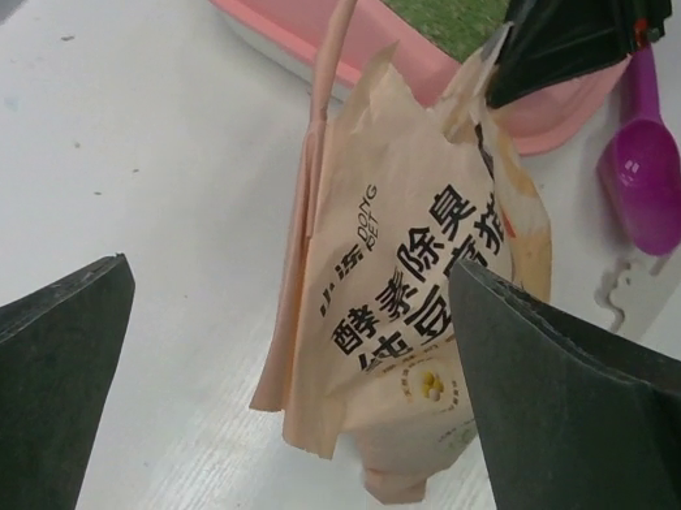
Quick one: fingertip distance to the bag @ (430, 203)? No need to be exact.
Looks like 6 inches.
